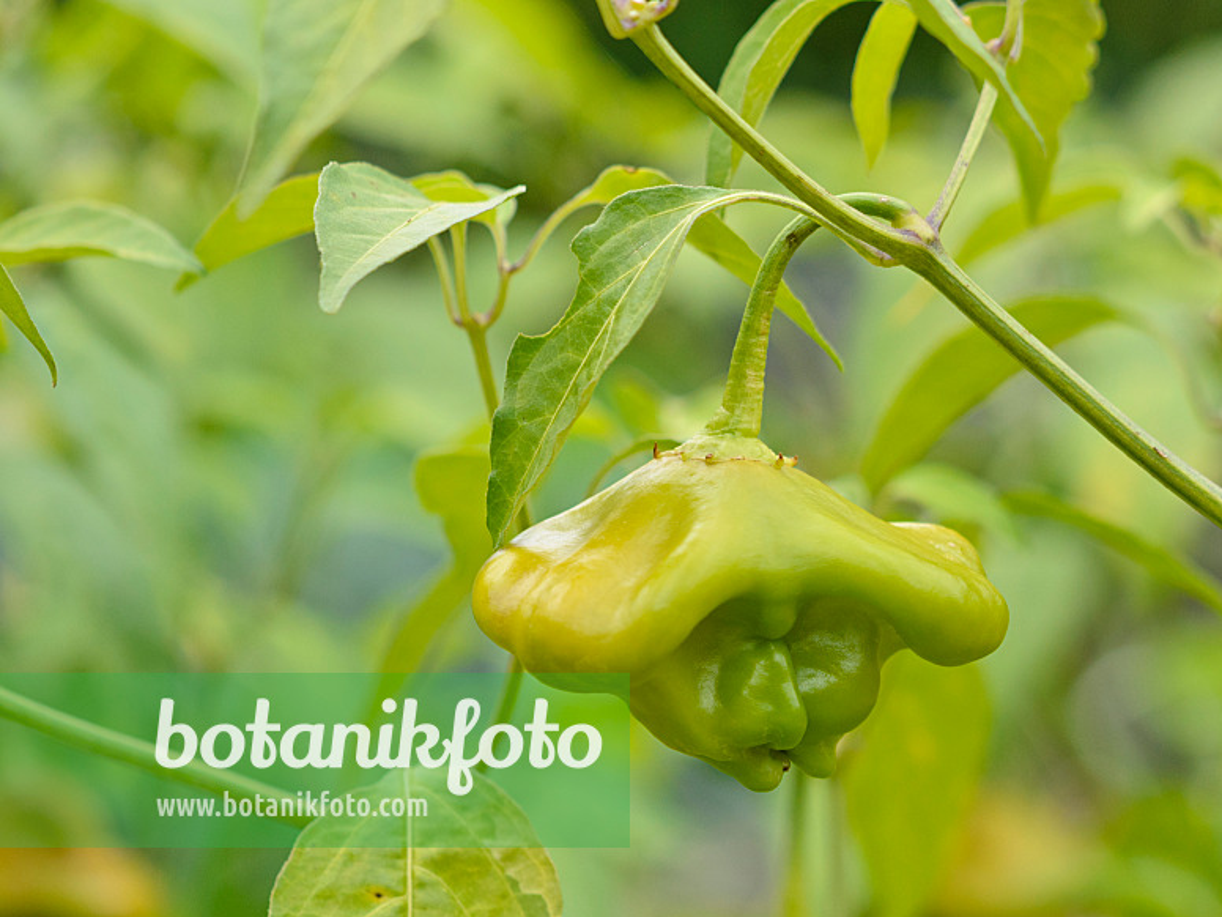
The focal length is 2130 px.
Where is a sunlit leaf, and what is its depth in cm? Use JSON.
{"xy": [591, 331], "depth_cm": 24.6}
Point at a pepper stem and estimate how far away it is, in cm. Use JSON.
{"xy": [766, 297], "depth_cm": 25.9}
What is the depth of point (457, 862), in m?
0.267
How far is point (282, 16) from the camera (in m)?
0.238
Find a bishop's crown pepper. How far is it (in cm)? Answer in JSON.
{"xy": [739, 604], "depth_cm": 25.5}
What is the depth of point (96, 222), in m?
0.302
